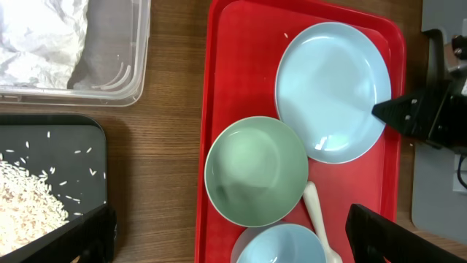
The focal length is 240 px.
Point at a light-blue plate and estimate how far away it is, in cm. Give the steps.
Pixel: (333, 82)
Edges: (294, 38), (374, 143)
Apparent span = sqrt((374 - 294)^2 + (143 - 38)^2) = 132 px
Actual span ≈ 18.3 cm
Depth = focal length * actual span / apparent span = 240 * 18.3 / 132 = 33.3 cm
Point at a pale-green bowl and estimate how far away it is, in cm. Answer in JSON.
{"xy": [257, 161], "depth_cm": 29.9}
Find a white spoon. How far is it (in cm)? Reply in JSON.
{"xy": [310, 194], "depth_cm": 31.3}
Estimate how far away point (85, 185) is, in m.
0.25
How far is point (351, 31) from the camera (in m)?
0.31
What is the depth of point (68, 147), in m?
0.24
